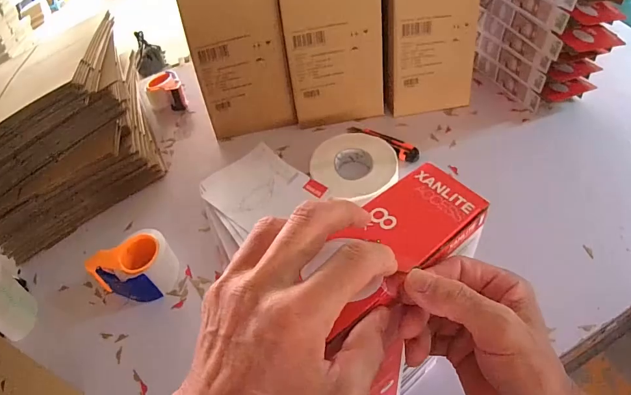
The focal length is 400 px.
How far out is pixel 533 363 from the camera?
17.7cm

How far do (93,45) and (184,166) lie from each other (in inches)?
13.67

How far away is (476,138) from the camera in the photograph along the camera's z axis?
79.0cm

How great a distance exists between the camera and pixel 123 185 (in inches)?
30.71

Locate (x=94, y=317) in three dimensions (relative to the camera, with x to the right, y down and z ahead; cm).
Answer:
(-40.2, 19.7, 60.8)

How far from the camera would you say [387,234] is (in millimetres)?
251

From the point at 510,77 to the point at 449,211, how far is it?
0.79 metres

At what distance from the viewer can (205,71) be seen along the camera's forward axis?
0.78 meters

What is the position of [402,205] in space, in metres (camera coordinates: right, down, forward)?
(0.058, 0.005, 0.263)

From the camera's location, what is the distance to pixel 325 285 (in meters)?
0.17

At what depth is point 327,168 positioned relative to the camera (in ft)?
2.42

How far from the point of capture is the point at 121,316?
1.987 ft

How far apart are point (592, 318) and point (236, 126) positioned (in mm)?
788

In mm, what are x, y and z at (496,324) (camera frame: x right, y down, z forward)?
(93, 66, 185)

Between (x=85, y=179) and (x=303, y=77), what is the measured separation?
19.12 inches

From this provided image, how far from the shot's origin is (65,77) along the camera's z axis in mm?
579

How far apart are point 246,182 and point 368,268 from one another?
1.817 ft
